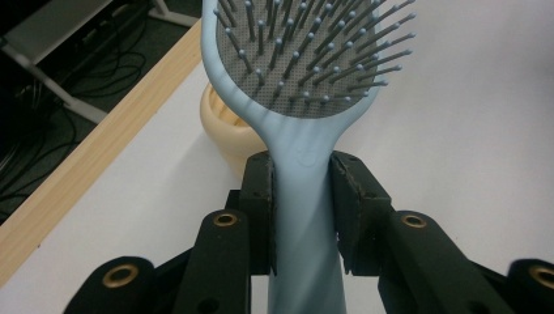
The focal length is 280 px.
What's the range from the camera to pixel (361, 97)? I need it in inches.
3.5 in
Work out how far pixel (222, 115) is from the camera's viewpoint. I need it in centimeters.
23.3 cm
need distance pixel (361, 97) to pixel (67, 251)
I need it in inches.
13.8 in
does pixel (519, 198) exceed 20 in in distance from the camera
nope
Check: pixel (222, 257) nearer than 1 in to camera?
nope
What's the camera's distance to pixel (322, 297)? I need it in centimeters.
8.3 cm
